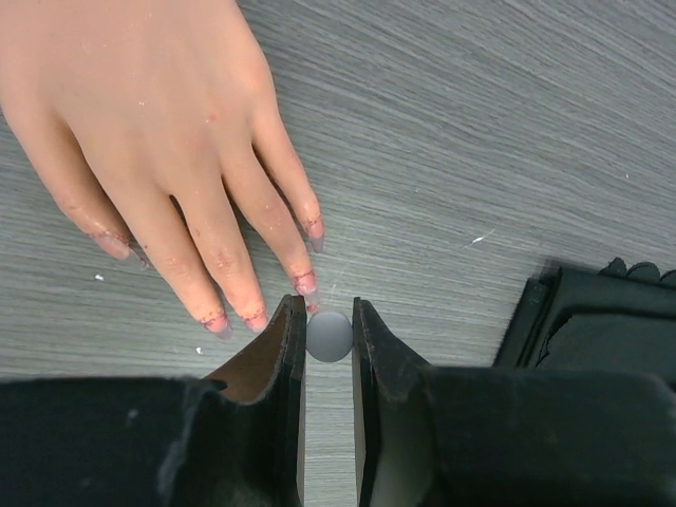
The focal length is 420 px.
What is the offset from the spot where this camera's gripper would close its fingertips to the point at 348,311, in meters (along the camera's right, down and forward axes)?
(0.008, 0.011, 0.071)

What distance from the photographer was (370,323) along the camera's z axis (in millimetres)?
113

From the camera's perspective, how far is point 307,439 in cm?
23.8

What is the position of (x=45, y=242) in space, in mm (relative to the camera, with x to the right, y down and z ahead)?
(-117, -5, 164)

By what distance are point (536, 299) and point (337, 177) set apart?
0.489 feet

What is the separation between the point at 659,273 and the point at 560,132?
0.150 m

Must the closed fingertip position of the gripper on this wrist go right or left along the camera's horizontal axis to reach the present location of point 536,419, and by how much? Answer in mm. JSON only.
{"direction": "right", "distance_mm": 19}

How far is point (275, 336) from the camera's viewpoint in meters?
0.103

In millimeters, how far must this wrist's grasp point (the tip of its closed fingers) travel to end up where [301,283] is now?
42

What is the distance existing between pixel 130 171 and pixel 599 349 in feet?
1.004

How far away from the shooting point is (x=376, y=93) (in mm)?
189

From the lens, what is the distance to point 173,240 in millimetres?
153

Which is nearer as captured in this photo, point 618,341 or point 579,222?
point 579,222

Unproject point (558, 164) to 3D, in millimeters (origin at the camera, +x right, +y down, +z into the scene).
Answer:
(126, -53, 236)

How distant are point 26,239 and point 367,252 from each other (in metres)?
0.147

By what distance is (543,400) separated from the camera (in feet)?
0.109

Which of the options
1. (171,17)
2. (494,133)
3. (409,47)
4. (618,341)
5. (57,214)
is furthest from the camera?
(618,341)

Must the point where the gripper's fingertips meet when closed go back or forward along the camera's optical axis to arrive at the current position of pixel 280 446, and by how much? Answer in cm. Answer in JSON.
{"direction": "back", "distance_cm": 8.9}

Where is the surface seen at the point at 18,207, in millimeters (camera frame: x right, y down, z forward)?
(-123, -18, 157)

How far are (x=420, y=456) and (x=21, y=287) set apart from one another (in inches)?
7.26

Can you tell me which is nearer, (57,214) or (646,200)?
(57,214)

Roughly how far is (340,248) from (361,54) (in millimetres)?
90

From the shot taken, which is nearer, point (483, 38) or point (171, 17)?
point (171, 17)

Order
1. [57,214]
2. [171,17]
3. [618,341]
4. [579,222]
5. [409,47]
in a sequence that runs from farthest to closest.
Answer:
[618,341] → [579,222] → [409,47] → [57,214] → [171,17]

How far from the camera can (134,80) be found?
0.124 m

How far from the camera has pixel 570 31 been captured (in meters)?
0.213

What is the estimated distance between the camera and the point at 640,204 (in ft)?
0.882
